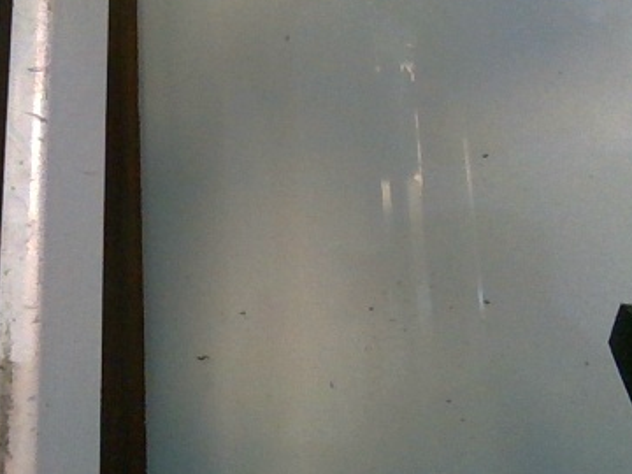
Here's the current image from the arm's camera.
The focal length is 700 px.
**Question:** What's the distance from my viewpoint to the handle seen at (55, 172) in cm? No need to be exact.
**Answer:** 8 centimetres

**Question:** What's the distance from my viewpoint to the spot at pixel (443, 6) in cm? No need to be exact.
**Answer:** 24 centimetres

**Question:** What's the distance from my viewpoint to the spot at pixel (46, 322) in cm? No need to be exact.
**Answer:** 8 centimetres

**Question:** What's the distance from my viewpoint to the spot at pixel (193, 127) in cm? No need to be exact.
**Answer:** 28 centimetres

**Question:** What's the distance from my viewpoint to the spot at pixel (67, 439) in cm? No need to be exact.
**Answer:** 8 centimetres

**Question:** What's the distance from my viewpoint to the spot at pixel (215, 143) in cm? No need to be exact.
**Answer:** 27 centimetres

